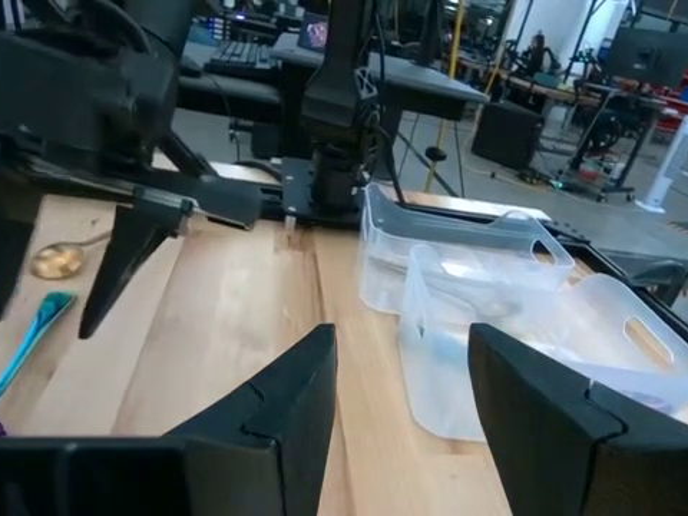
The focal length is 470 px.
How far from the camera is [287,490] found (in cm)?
6.3

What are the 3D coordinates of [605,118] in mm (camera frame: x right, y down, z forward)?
(2393, -1278, 4115)

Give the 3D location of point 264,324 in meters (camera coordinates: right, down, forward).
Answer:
(-0.065, 0.055, 0.387)

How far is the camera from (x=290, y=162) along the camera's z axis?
2.210ft

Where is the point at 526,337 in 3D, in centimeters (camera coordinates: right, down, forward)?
(17.7, 7.7, 43.9)

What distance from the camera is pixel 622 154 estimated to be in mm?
4386

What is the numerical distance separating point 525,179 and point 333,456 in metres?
4.291

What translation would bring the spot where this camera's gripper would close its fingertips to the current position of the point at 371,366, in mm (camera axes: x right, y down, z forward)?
(7, 66, 256)

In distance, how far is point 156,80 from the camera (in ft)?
0.764

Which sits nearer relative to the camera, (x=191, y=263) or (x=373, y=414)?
(x=373, y=414)

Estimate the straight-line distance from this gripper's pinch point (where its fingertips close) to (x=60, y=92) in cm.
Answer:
17.9

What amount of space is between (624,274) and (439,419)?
1.265ft

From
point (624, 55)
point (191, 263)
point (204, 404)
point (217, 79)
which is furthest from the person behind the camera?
point (624, 55)

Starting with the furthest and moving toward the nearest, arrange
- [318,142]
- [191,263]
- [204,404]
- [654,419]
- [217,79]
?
1. [217,79]
2. [318,142]
3. [191,263]
4. [204,404]
5. [654,419]

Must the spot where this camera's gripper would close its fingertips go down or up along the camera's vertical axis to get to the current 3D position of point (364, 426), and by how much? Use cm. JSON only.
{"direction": "down", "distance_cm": 9.4}

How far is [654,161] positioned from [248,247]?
5405 mm

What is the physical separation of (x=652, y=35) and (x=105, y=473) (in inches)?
189.30

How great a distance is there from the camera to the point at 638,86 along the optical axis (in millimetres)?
3869

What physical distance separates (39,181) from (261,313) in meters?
0.196

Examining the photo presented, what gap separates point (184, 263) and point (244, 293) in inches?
2.78

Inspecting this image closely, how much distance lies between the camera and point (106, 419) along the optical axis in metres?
0.279

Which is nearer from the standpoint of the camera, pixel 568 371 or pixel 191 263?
pixel 568 371

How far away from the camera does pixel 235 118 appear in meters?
0.941

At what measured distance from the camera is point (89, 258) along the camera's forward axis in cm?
42.0

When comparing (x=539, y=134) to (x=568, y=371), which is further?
(x=539, y=134)

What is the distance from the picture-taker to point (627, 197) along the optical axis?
4.249m

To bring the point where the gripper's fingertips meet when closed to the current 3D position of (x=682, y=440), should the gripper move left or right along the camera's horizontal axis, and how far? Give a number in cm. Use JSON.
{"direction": "right", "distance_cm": 2.7}
